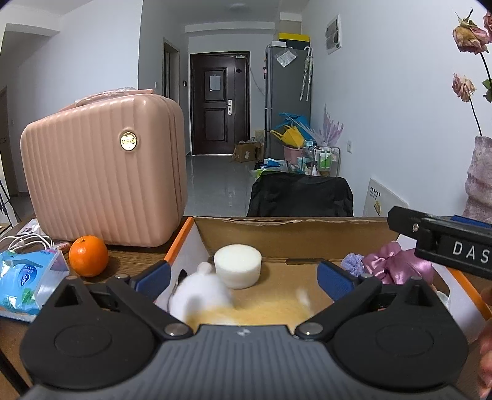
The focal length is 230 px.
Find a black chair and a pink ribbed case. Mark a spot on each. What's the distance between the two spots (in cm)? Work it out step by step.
Black chair: at (300, 197), depth ~ 110.2 cm
Pink ribbed case: at (104, 175), depth ~ 28.1 cm
Gap across the image ~ 46.8 cm
Depth gap = 110.2 - 28.1 = 82.1 cm
Straight-line distance = sqrt(gap across the image**2 + depth gap**2) = sqrt(46.8**2 + 82.1**2) = 94.5 cm
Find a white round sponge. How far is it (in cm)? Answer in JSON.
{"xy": [236, 266], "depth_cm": 27.0}
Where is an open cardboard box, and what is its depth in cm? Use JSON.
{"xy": [295, 227], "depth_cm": 30.5}
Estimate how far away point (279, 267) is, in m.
0.314
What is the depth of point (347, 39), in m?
1.345
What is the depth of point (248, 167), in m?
3.769
